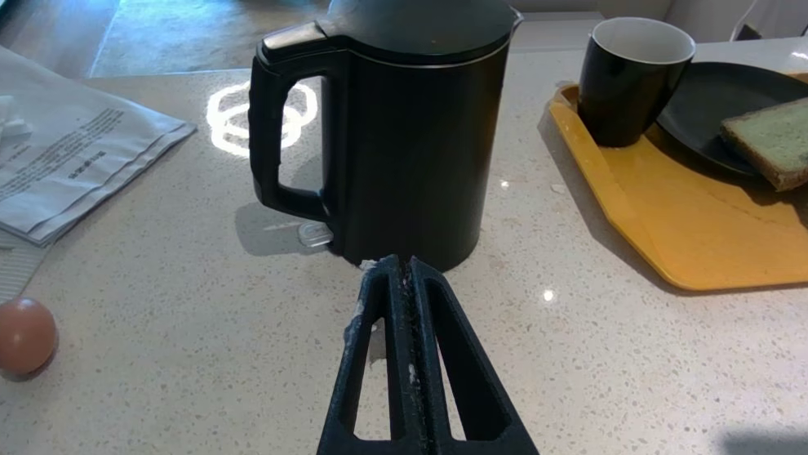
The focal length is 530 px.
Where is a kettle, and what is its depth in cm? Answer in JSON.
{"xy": [410, 122], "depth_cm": 33.0}
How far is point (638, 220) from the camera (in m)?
0.44
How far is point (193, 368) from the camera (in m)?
0.38
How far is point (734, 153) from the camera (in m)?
0.51
